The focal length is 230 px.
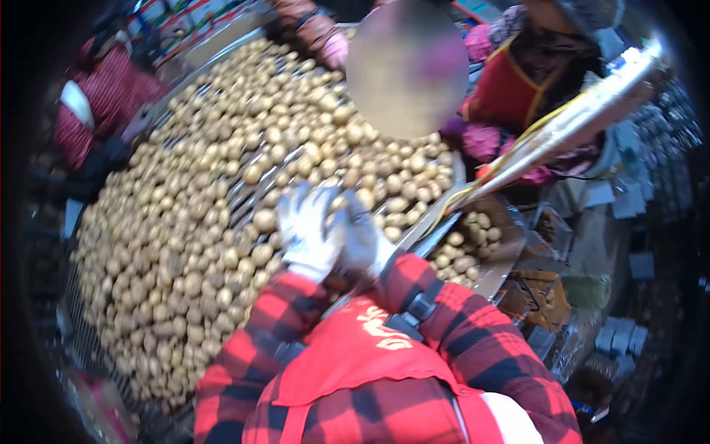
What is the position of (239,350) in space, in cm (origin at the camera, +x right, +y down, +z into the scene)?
(-19.1, 17.3, 26.9)

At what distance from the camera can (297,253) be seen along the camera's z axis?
335 mm

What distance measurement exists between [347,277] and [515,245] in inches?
24.65

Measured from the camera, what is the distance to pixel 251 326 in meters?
0.295

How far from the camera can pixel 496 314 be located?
293 mm

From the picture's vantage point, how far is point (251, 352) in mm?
271

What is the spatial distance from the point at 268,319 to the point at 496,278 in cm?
69.6

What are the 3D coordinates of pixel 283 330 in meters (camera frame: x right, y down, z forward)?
(-0.125, 0.142, 0.302)

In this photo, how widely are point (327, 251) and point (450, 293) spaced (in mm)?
200

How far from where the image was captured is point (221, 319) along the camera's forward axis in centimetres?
42.2

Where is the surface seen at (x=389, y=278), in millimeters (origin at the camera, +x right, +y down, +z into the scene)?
(35, 69, 356)

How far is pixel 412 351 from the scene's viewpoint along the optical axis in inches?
8.78

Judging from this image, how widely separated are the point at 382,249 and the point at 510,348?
0.812 ft

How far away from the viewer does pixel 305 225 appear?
13.17 inches

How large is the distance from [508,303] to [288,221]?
1051 millimetres

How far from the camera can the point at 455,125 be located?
1.726 ft

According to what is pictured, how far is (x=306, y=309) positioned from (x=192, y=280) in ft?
1.038

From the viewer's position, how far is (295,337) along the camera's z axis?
31.7 cm
